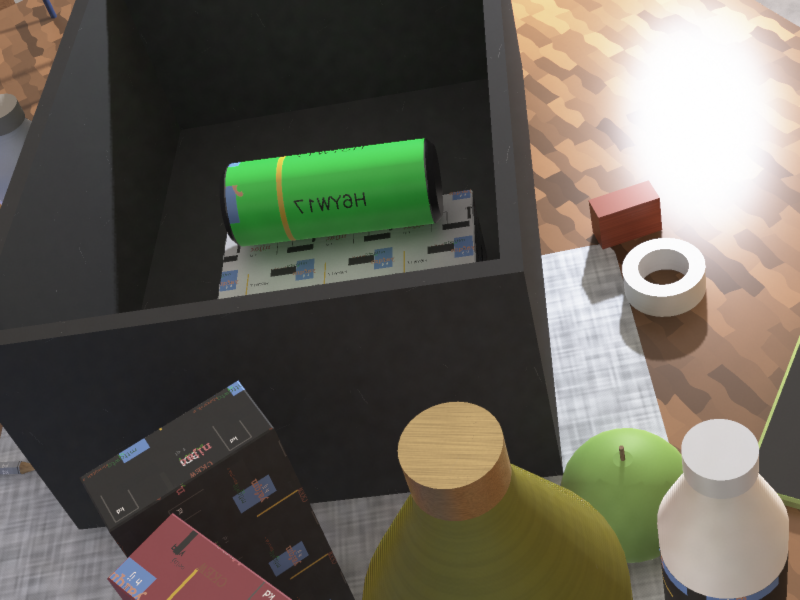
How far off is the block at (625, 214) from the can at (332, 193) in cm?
About 20.1 centimeters.
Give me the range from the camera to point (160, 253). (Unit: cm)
About 89.9 centimeters.
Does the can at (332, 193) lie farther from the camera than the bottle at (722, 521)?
Yes.
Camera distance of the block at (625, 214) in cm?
About 79.1 centimeters.
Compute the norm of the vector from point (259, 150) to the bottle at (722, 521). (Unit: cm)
About 57.5 centimeters.
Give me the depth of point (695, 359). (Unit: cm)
About 72.9 centimeters.
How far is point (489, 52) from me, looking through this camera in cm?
About 69.9 centimeters.
